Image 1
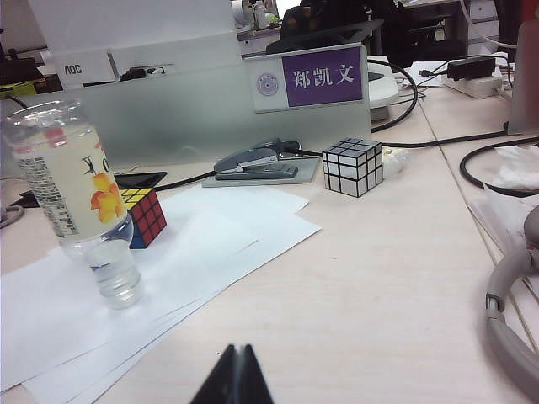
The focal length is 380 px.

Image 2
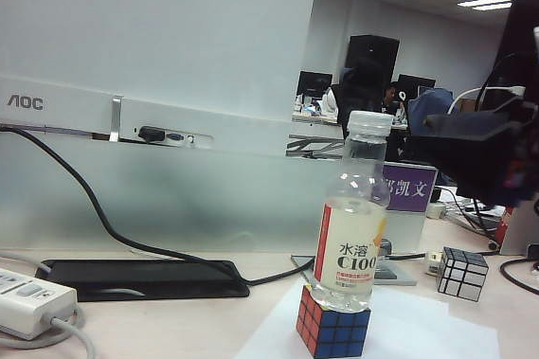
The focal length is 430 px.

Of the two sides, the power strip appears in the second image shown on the left.
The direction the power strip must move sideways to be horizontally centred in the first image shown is left.
